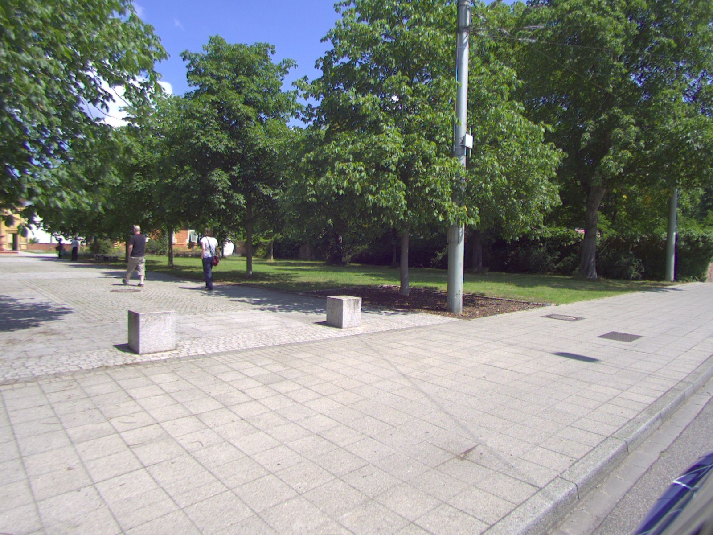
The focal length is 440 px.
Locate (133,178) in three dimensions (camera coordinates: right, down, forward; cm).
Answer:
(-1148, -443, 2215)

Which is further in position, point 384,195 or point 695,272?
point 695,272

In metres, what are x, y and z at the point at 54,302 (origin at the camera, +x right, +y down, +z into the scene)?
(-6.60, 0.75, 9.32)

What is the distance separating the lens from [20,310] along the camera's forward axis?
27.1 feet

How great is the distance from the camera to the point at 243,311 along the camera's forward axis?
9.01 metres

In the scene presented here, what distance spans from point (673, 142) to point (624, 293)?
5.47 metres

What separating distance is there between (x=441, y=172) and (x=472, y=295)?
5112 mm

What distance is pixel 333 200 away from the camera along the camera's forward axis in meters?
11.1

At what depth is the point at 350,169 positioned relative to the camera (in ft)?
34.1

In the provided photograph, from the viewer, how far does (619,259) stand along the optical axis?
23555 millimetres

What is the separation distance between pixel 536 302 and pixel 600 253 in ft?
45.9

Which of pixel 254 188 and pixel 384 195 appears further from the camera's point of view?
pixel 254 188

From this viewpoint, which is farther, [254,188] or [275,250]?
[275,250]

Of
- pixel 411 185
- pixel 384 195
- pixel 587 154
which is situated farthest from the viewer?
pixel 587 154

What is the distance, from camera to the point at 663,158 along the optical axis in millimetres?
16360

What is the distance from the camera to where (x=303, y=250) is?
45341mm

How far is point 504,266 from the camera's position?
2970 cm

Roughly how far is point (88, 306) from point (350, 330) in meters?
5.59

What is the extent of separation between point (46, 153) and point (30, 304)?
4645mm

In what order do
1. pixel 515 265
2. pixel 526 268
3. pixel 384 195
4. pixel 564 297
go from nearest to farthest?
pixel 384 195 → pixel 564 297 → pixel 526 268 → pixel 515 265

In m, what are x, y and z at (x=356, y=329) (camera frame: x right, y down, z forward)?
(-0.01, 1.04, 7.74)

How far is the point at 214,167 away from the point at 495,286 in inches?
422

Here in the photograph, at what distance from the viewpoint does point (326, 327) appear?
7612 mm
